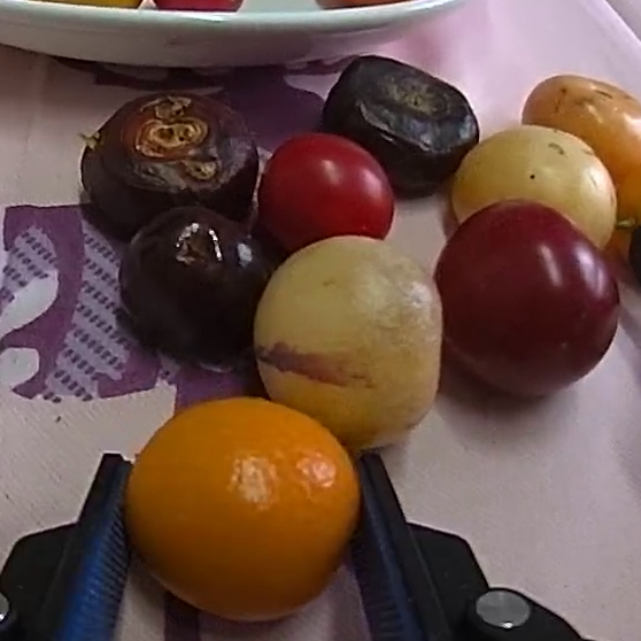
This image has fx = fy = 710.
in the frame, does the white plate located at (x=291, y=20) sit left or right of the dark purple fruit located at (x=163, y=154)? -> Right
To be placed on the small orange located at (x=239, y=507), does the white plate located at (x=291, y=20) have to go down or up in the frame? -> Down
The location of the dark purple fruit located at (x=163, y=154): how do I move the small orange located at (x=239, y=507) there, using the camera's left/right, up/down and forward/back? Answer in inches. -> Left by 0.7 inches, up by 2.4 inches, forward by 2.3 inches
